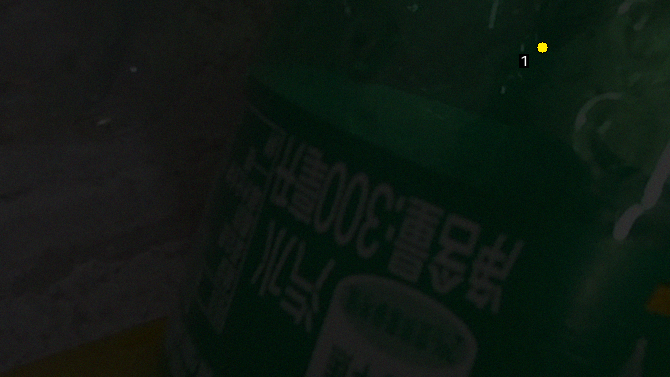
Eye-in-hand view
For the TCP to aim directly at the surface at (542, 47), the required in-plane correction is 0.4 inches to the right and 2.1 inches up.
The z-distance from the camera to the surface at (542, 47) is 2.2 inches.
